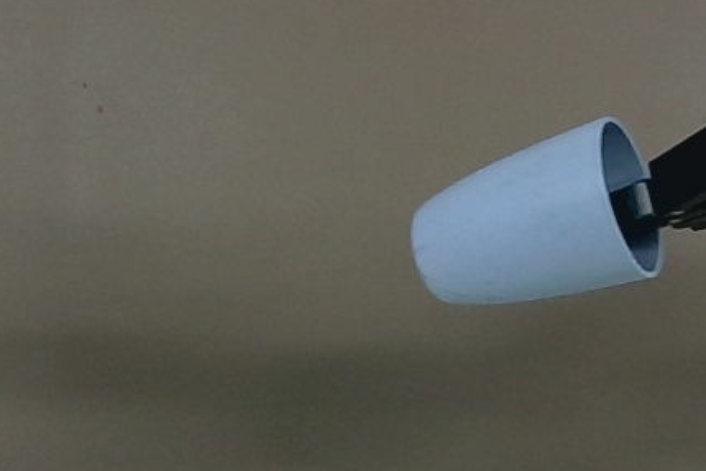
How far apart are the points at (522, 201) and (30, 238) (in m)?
0.491
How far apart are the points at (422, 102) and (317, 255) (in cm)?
14.2
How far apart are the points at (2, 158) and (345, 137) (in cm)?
26.0
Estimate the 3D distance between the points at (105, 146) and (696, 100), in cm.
45.5
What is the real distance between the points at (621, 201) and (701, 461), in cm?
35.5
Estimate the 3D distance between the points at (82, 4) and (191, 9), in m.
0.084
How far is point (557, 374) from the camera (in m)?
0.844
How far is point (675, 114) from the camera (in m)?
0.860
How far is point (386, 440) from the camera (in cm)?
84.1
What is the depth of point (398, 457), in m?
0.841
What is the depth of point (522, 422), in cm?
84.1
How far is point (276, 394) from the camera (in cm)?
84.1
